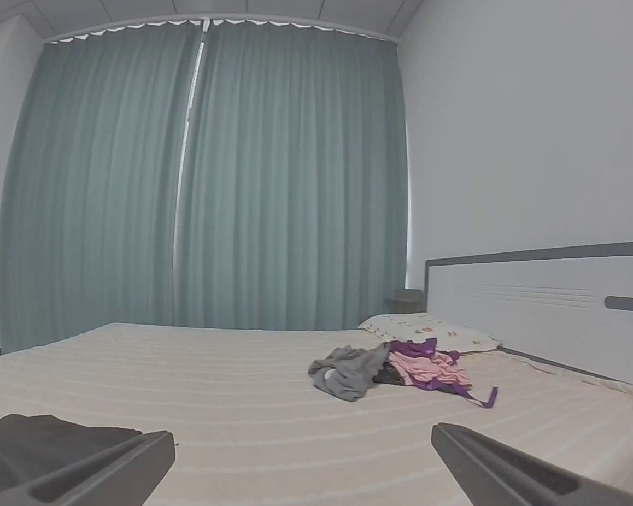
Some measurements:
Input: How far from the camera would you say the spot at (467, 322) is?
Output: 136 cm
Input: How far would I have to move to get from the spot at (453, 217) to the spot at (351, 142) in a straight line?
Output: 97 cm
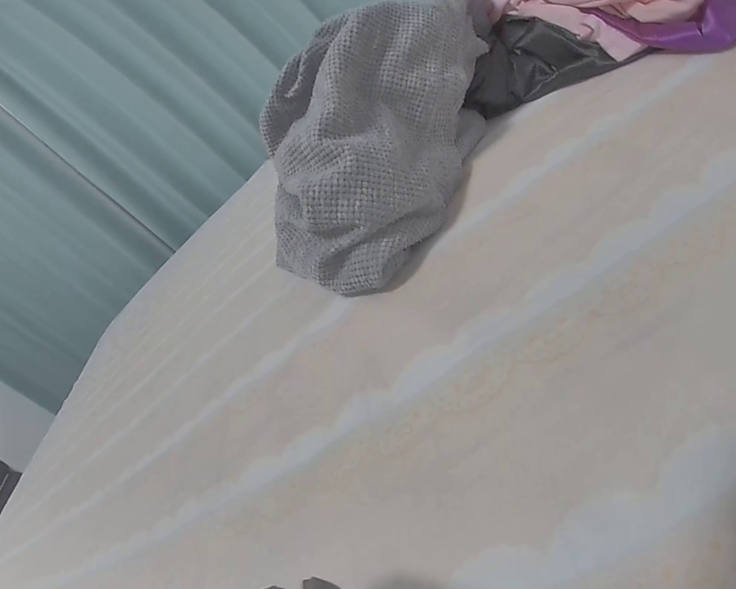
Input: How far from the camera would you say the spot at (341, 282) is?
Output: 20 cm
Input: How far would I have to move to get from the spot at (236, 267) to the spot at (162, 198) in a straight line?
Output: 119 cm
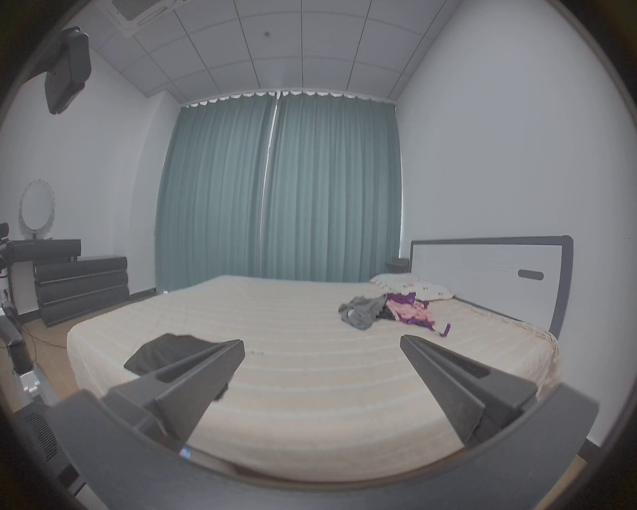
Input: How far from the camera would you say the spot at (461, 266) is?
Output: 102 cm
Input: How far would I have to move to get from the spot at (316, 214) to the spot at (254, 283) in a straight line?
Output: 103 cm
